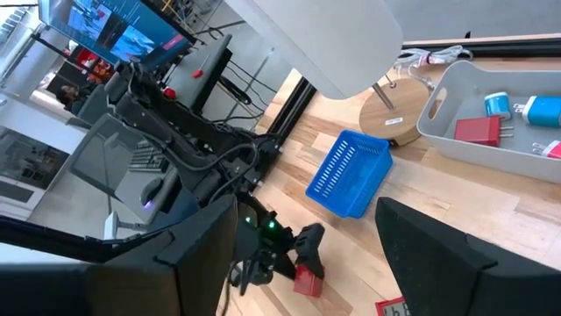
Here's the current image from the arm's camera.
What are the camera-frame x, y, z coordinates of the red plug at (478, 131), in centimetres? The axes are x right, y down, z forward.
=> 29.5, -4.2, 42.2
